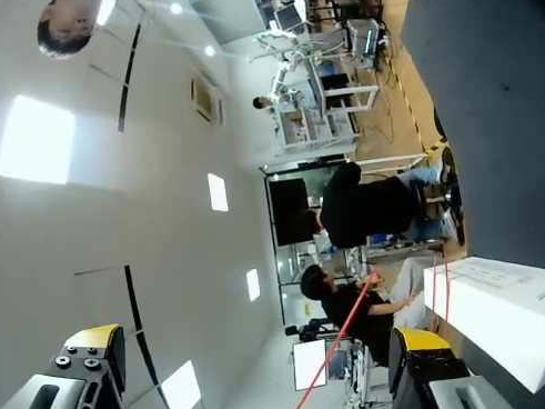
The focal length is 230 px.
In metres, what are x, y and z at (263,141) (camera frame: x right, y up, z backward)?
(-0.181, 1.369, -4.978)

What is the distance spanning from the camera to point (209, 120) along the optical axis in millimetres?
3927

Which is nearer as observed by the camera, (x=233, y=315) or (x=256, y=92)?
(x=233, y=315)

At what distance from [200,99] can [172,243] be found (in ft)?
8.533

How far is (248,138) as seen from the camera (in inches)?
198.27

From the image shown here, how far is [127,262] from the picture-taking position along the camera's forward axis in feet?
5.571

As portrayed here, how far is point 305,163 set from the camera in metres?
5.889

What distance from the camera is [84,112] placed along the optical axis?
1388mm

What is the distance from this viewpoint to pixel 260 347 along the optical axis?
14.401 feet

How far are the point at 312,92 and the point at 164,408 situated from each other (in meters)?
4.379

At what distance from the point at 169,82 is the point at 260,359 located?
516.9 cm

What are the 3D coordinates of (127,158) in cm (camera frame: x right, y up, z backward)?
(-137.3, 47.8, -190.2)

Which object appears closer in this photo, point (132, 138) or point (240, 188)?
point (132, 138)

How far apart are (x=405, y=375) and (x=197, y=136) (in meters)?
3.742

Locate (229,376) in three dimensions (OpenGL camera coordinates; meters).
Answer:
(-0.650, -2.674, -2.907)

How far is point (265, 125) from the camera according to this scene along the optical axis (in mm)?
4909

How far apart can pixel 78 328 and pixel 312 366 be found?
7.348ft

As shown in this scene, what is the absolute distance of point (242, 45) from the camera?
4.820 meters

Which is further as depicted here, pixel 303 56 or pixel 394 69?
pixel 303 56

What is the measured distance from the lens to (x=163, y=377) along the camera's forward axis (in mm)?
1665

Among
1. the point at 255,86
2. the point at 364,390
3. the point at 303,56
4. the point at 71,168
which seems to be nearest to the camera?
the point at 71,168

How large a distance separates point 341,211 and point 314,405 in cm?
287.4

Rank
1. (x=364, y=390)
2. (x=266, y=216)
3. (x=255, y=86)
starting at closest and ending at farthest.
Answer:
1. (x=364, y=390)
2. (x=255, y=86)
3. (x=266, y=216)
